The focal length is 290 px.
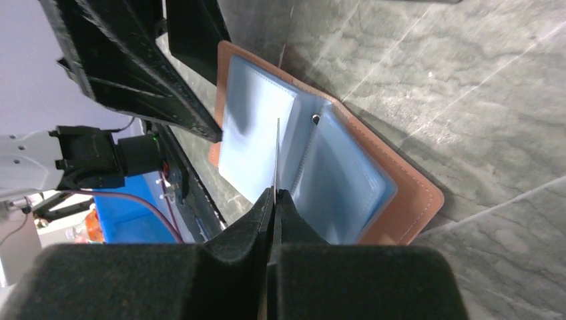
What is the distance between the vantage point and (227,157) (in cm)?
21.9

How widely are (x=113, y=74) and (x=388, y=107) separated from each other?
0.154m

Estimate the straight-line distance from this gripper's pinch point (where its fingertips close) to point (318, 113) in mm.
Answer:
50

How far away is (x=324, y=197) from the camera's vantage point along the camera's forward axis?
5.95 inches

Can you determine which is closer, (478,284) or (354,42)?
(478,284)

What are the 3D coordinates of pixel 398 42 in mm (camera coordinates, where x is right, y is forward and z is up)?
(47, 122, 49)

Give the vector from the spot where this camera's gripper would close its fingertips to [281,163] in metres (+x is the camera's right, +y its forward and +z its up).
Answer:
(0.002, 0.019, 0.016)

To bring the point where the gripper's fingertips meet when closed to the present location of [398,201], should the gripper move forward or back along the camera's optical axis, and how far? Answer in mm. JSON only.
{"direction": "back", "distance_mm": 18}

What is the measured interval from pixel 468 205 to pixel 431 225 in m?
0.020

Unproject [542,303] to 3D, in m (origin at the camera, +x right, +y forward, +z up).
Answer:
(0.088, 0.099, -0.050)

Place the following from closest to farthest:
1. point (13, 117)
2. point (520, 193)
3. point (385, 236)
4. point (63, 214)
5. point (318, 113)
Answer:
point (520, 193)
point (385, 236)
point (318, 113)
point (13, 117)
point (63, 214)

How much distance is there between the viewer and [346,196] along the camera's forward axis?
13.6cm

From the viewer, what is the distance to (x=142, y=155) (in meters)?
0.443

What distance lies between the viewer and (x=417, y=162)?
127mm

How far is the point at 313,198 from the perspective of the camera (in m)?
0.161

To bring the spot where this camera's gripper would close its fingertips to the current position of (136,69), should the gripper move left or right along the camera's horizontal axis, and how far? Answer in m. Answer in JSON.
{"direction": "left", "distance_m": 0.083}

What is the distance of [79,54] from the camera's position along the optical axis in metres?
0.150

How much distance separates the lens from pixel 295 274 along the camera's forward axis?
0.102 feet

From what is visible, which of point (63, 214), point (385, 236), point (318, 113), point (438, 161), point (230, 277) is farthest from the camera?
point (63, 214)

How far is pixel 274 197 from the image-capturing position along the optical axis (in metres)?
0.130

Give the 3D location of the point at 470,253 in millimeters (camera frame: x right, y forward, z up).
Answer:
(74, 116, -38)

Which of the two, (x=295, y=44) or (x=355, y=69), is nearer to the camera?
(x=355, y=69)

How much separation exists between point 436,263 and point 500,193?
0.093 metres

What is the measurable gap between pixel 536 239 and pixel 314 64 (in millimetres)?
126

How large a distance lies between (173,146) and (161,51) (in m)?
0.312

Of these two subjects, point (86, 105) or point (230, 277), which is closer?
point (230, 277)
